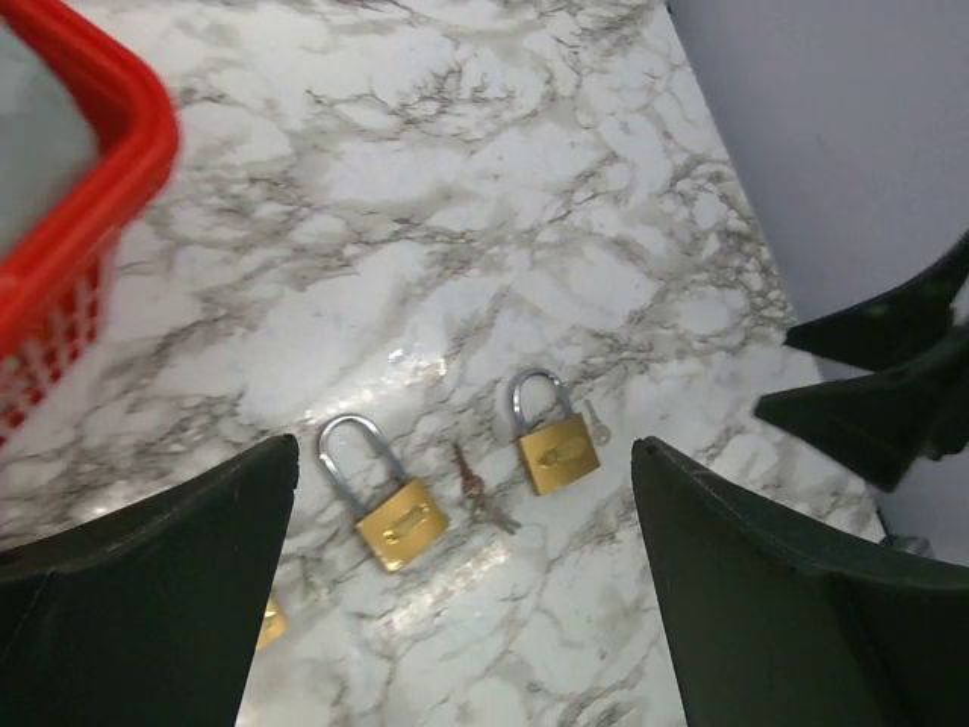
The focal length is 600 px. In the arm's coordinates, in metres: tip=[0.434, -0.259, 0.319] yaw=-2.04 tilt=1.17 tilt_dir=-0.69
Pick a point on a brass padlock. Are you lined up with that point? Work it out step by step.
Brass padlock: at (409, 521)
Spot straight below the gripper: (282, 490)
Offset right in the picture ≈ 0.088 m
Offset up in the picture ≈ -0.021 m
Picture right, in the arm's axes = (cos(yaw), sin(yaw)) = (cos(-2.04), sin(-2.04)) = (-0.452, -0.892)
Picture up, in the arm's axes = (-sin(yaw), cos(yaw)) = (0.892, -0.452)
Move = offset right * picture right + offset up * picture up = 0.088 * (-0.452, -0.892) + (-0.021) * (0.892, -0.452) = (-0.059, -0.069) m
Target = tip + move = (0.434, -0.259) + (-0.059, -0.069) = (0.375, -0.328) m
Distance to move = sqrt((-0.059)^2 + (-0.069)^2) = 0.091 m
Lined up (within 0.02 m)? 0.091 >= 0.02, so no
